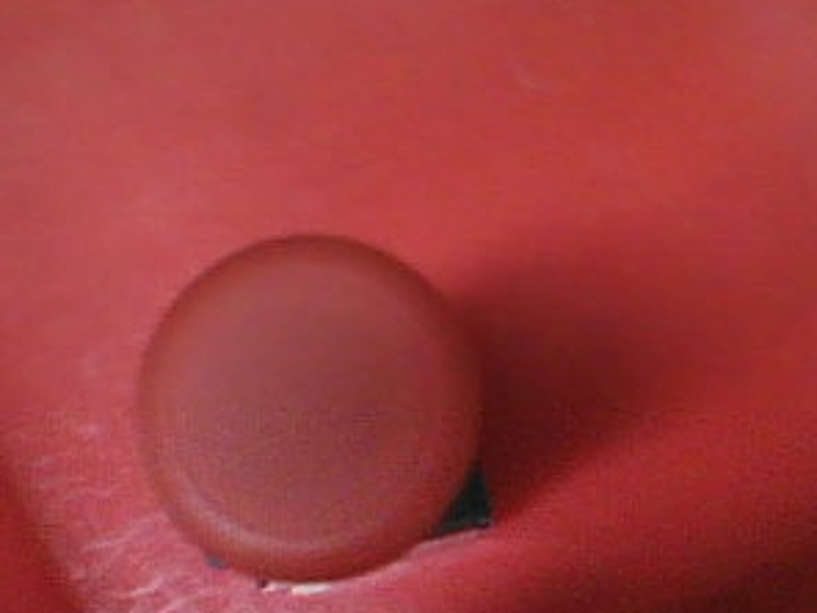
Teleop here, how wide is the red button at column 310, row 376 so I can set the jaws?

Looks like 3.8 cm.

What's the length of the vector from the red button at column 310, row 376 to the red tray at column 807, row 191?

About 11.5 cm apart.

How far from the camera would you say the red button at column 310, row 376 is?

Around 15.2 cm.

